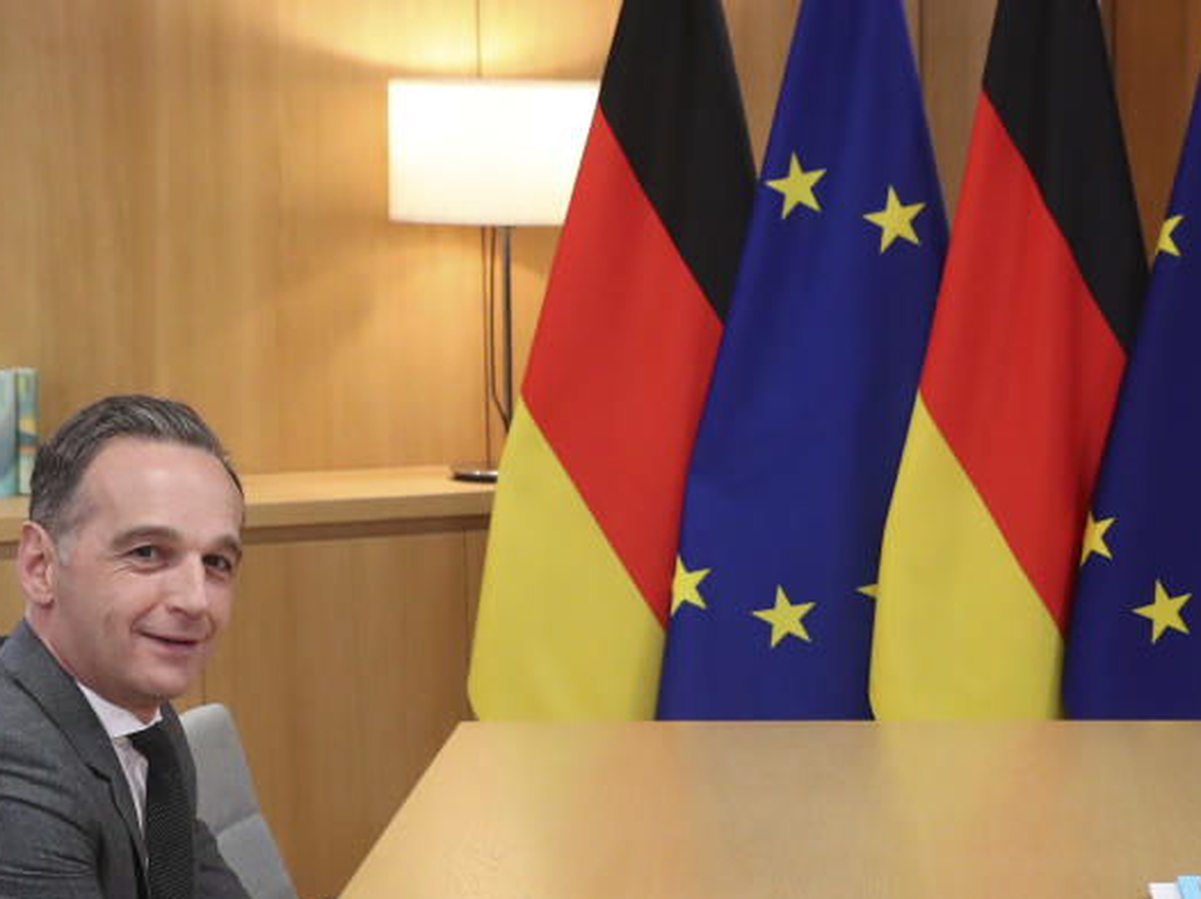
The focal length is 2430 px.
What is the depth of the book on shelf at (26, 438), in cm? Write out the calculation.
Endpoints: (25, 368), (29, 493)
Real size ≈ 24.3 cm
Size in pixels = √((29 − 25)² + (493 − 368)²) = 125 px
Depth = focal length × real size / size in pixels = 2430 × 24.3 / 125 = 472.4 cm
